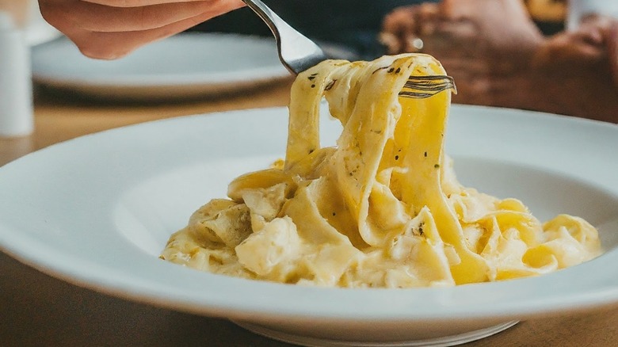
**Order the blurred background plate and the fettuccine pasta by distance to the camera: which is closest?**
The fettuccine pasta.

